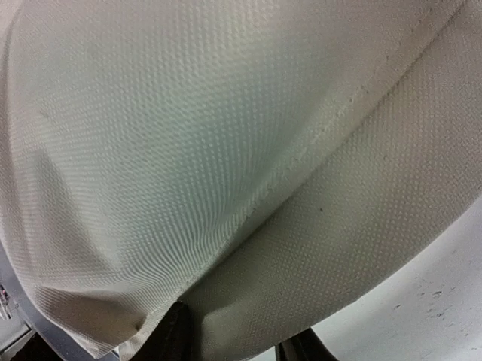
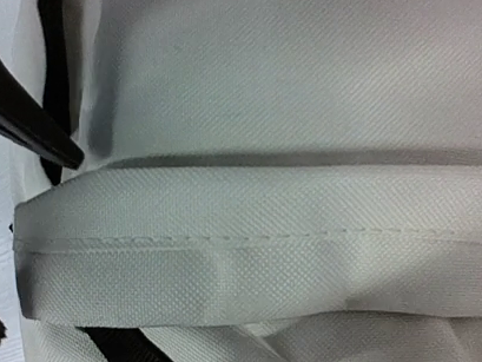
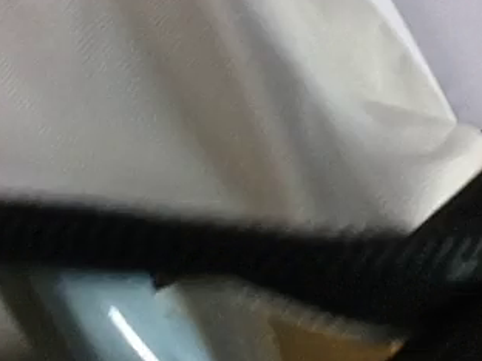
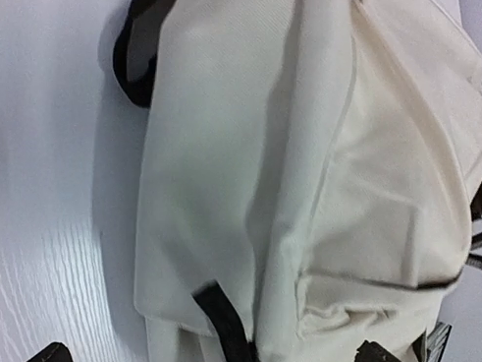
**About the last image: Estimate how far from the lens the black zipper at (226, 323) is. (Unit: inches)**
Measured from the camera, the black zipper at (226, 323) is 4.9 inches away.

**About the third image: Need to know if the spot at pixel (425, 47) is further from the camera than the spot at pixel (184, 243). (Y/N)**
Y

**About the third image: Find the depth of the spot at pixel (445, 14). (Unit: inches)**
The spot at pixel (445, 14) lies at roughly 17.8 inches from the camera.

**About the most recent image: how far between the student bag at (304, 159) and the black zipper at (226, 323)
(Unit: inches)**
From the student bag at (304, 159) to the black zipper at (226, 323) it is 2.8 inches.

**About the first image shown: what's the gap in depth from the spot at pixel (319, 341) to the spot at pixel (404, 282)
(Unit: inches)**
The camera's distance to the spot at pixel (404, 282) is greater than its distance to the spot at pixel (319, 341) by 3.4 inches.

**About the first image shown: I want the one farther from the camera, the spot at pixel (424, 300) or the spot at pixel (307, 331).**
Of the spot at pixel (424, 300) and the spot at pixel (307, 331), the one sitting further away is the spot at pixel (424, 300).

